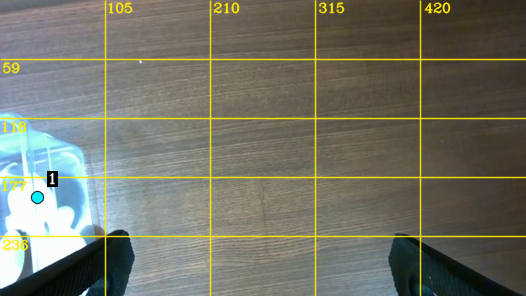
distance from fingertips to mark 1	0.354 metres
